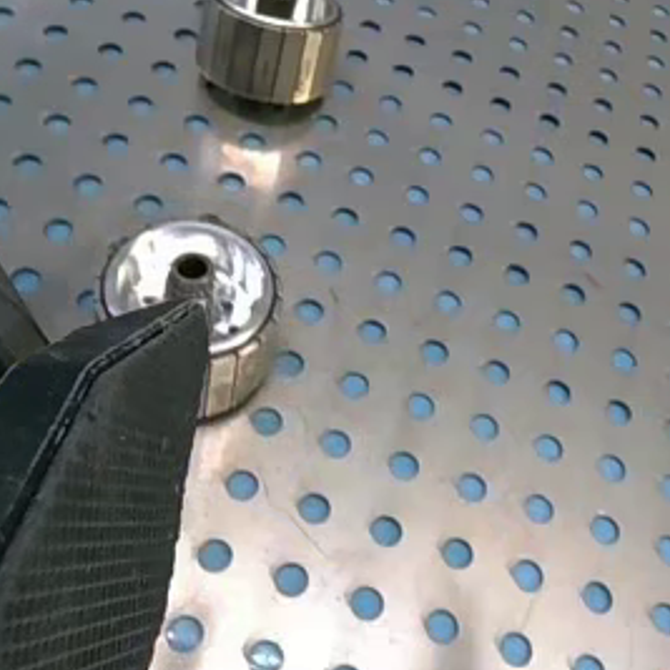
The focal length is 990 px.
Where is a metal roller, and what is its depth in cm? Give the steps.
Position in the image: (267, 38)
Endpoints: (203, 25), (337, 44)
Apparent size = sqrt((337 - 203)^2 + (44 - 25)^2) = 135 px
Real size: about 3.4 cm
Distance = focal length * real size / apparent size = 990 * 3.4 / 135 = 24.9 cm
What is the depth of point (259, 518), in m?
0.195
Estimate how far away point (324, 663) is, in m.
0.181
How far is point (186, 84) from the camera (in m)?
0.264
